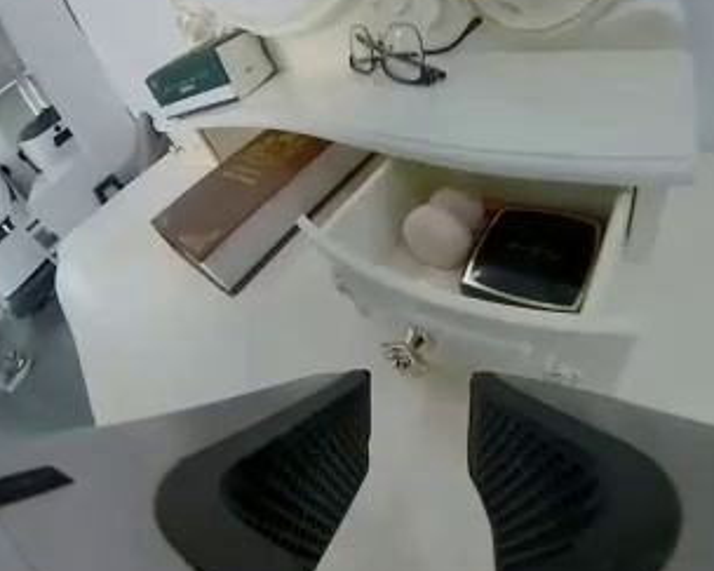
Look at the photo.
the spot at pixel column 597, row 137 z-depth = 4.9 inches
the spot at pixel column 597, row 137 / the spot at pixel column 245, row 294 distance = 11.3 inches
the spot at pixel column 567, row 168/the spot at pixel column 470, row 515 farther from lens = the spot at pixel column 470, row 515
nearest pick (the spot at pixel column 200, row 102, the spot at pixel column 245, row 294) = the spot at pixel column 245, row 294
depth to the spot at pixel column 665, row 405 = 5.2 inches
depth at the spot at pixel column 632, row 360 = 5.9 inches
